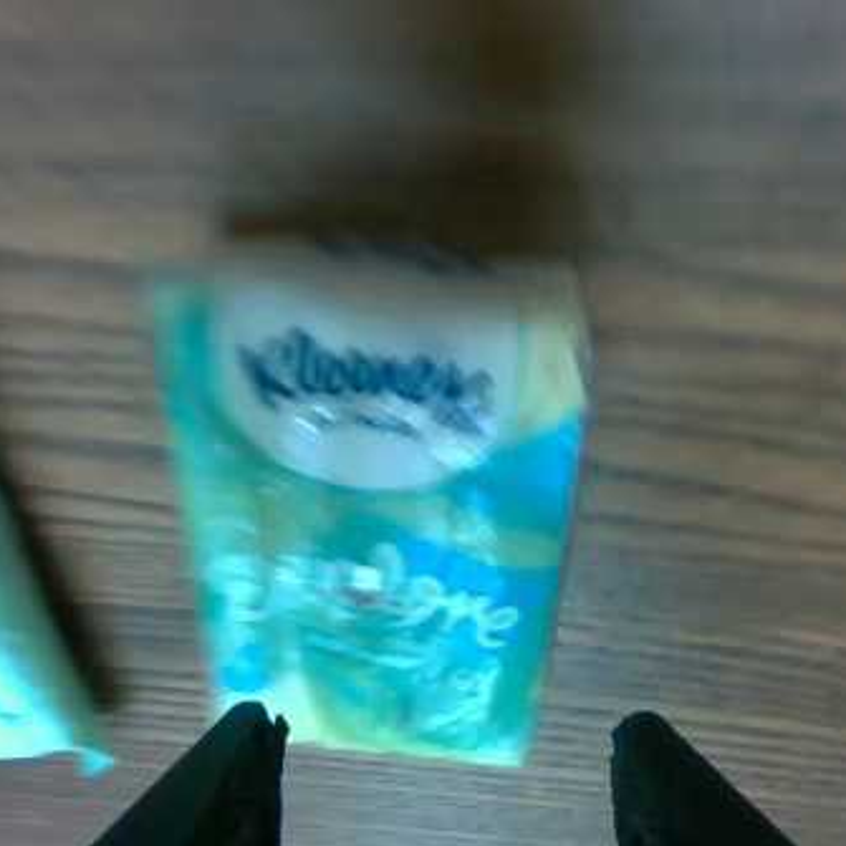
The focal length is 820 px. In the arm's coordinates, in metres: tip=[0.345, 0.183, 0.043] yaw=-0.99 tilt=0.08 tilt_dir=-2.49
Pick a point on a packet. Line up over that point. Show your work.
Packet: pixel (372, 367)
Spot straight below the gripper: (469, 641)
Gap right in the image ≈ -0.010 m
Gap up in the image ≈ 0.039 m
Image right, in the arm's axes = (cos(yaw), sin(yaw)) = (cos(-0.99), sin(-0.99)) = (0.549, -0.836)
Image up, in the arm's axes = (-sin(yaw), cos(yaw)) = (0.836, 0.549)
Move = gap right × image right + gap up × image up = -0.010 × (0.549, -0.836) + 0.039 × (0.836, 0.549) = (0.027, 0.030) m
Target = tip + move = (0.345, 0.183) + (0.027, 0.030) = (0.372, 0.213) m
Distance to move = √(0.027² + 0.030²) = 0.040 m
Already lined up (within 0.02 m)? 0.040 ≥ 0.02, so no
